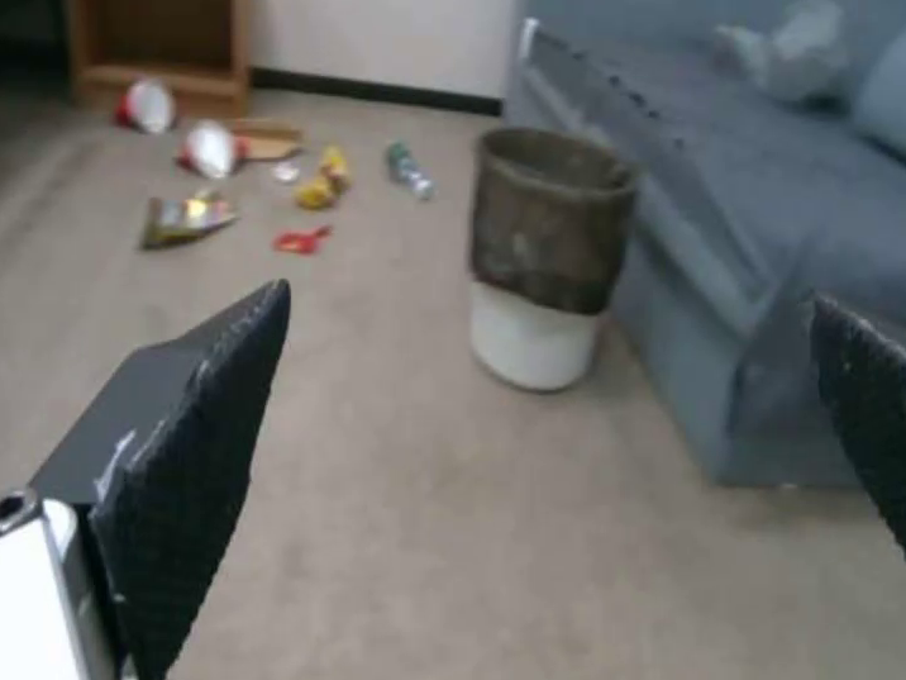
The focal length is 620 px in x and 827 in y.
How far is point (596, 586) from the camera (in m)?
0.694
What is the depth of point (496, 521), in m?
0.744
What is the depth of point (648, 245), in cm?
104.6
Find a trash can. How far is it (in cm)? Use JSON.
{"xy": [556, 195], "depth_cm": 83.6}
